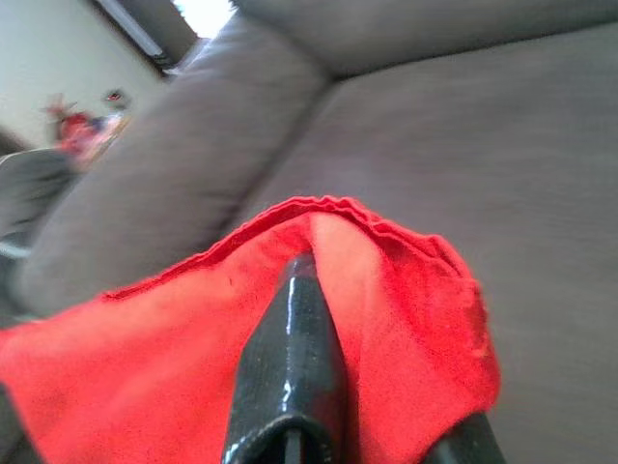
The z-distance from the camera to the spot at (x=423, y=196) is 382 mm.
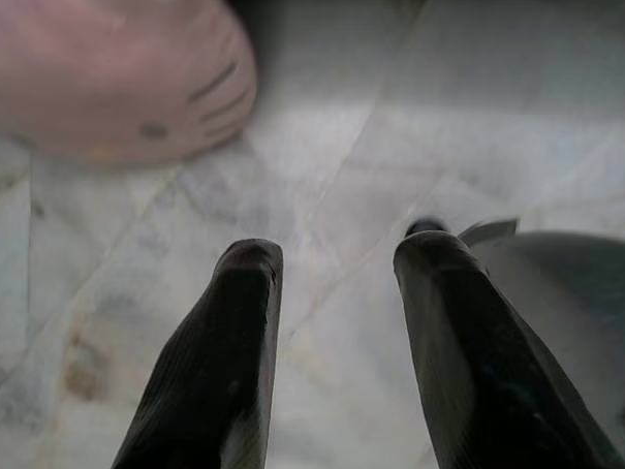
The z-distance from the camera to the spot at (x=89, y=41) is 399 mm.
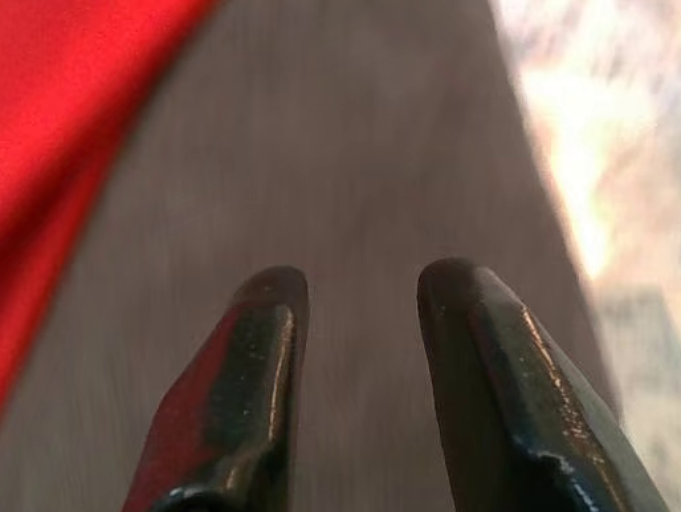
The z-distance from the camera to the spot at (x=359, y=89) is 228 mm.
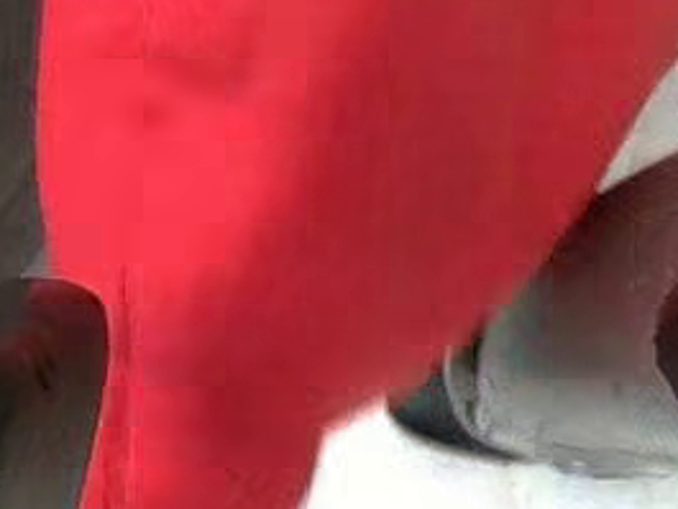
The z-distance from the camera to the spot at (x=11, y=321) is 85 mm.
